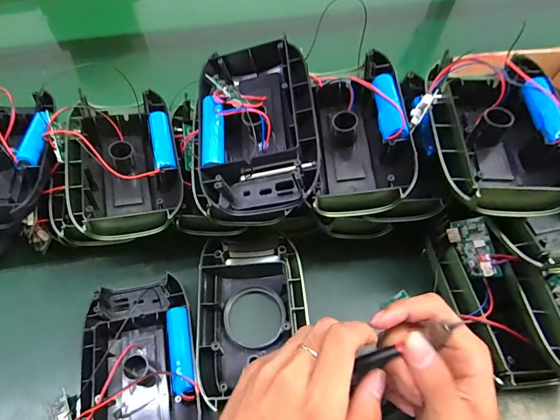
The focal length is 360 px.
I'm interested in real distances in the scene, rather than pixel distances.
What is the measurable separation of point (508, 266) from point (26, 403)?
0.44 m

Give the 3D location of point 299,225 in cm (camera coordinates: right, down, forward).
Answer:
(1.9, 1.6, 37.7)

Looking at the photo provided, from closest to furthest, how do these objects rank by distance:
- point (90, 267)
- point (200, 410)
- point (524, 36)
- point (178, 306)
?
point (200, 410) → point (178, 306) → point (90, 267) → point (524, 36)

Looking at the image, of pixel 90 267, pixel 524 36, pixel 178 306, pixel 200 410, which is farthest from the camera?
pixel 524 36

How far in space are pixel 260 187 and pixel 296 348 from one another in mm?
125

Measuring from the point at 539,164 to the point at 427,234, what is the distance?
4.19 inches

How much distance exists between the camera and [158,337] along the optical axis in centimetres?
32.9

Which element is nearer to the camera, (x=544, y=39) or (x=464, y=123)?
(x=464, y=123)

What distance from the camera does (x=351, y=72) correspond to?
361 mm

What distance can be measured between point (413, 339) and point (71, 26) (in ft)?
2.98

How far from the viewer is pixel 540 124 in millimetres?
301

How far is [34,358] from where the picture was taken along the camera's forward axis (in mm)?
329

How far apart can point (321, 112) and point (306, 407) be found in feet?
0.85

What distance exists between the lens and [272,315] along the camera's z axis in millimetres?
358

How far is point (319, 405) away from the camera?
0.22 m

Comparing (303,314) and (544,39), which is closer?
(303,314)

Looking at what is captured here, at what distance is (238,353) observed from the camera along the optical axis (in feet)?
1.08

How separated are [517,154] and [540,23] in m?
1.04

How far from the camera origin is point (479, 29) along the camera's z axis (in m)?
1.03

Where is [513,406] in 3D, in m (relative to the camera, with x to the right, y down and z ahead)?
(0.198, 0.168, 0.326)

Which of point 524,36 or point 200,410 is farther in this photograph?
point 524,36

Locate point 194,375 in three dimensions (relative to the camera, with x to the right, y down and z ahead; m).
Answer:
(-0.070, 0.134, 0.288)

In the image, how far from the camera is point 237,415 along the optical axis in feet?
0.77
